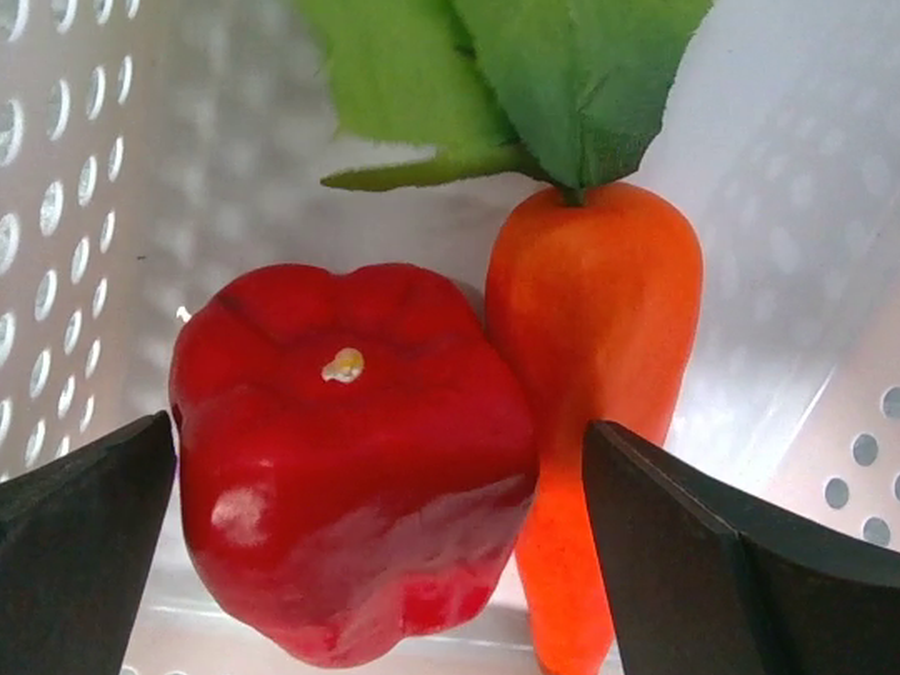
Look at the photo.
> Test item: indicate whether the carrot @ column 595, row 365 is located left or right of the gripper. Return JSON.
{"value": "right"}
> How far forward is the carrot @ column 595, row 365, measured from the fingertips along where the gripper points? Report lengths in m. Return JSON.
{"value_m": 0.008}
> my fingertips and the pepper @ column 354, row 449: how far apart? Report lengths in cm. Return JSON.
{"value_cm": 3.1}
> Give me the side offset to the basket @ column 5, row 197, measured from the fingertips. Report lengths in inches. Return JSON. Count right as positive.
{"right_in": -1.8}
